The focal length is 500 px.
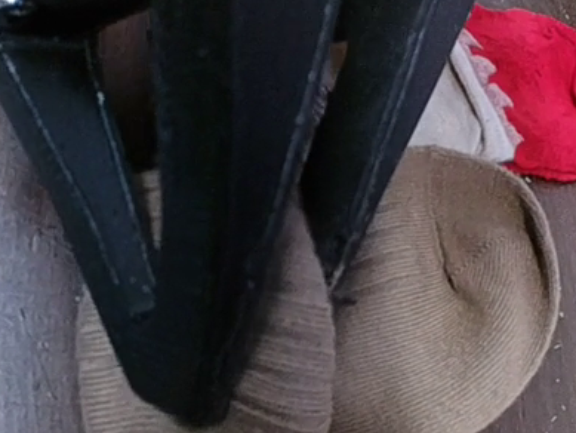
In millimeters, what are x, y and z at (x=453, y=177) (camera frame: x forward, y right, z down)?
(127, 43, -11)

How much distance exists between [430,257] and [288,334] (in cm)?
5.7

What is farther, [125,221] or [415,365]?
[415,365]

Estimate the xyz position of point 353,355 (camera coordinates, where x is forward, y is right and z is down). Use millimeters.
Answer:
(103, 14, 29)

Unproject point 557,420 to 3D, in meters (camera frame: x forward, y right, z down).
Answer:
(0.140, 0.090, 0.064)

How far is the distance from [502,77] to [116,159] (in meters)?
0.151

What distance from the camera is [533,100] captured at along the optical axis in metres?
0.175

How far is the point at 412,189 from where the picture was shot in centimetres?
12.3

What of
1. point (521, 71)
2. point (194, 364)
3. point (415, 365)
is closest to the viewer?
point (194, 364)

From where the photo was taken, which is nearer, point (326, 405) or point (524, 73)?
point (326, 405)

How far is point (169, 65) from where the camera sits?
0.152 feet

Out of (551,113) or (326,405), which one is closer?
(326,405)

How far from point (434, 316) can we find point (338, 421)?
0.107 ft

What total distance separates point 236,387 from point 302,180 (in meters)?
0.035

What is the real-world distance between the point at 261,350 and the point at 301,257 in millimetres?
15

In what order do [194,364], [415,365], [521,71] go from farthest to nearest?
1. [521,71]
2. [415,365]
3. [194,364]

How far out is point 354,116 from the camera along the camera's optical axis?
8.0 centimetres

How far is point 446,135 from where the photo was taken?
14.5 cm

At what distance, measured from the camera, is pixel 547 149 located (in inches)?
6.75

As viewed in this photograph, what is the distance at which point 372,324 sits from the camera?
10.6 cm

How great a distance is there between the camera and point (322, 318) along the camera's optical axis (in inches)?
3.06

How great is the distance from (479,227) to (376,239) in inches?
1.19

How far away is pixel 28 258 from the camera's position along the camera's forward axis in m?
0.104
